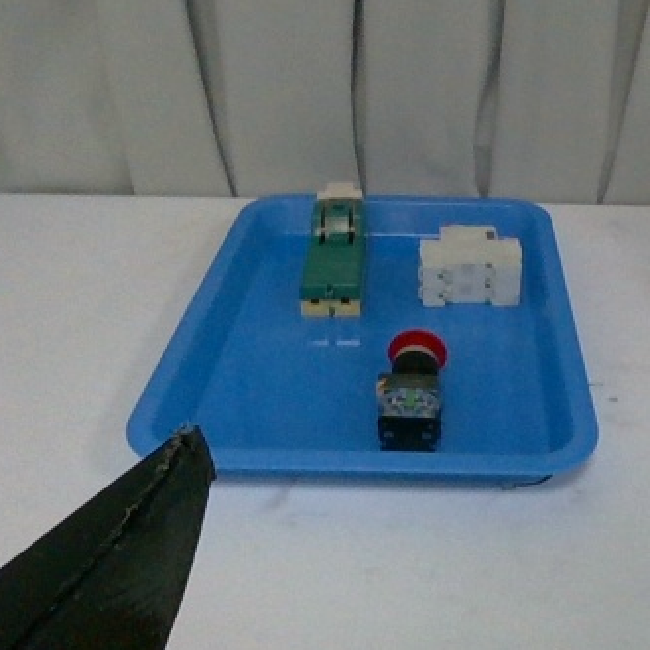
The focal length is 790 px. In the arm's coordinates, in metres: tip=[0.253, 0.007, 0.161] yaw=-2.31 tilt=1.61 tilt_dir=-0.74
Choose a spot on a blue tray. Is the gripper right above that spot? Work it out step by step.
Blue tray: at (276, 383)
Where the gripper would land: below the image
Offset right in the image ≈ -0.114 m
Offset up in the image ≈ 0.344 m
Image right, in the arm's axes = (cos(yaw), sin(yaw)) = (cos(-2.31), sin(-2.31)) = (-0.674, -0.739)
Image up, in the arm's axes = (-sin(yaw), cos(yaw)) = (0.739, -0.674)
Move = offset right × image right + offset up × image up = -0.114 × (-0.674, -0.739) + 0.344 × (0.739, -0.674) = (0.331, -0.148) m
New position = tip + move = (0.253, 0.007) + (0.331, -0.148) = (0.584, -0.141) m
Length of the move = √(0.331² + (-0.148)²) = 0.363 m
Lined up (within 0.02 m)? 0.363 ≥ 0.02, so no
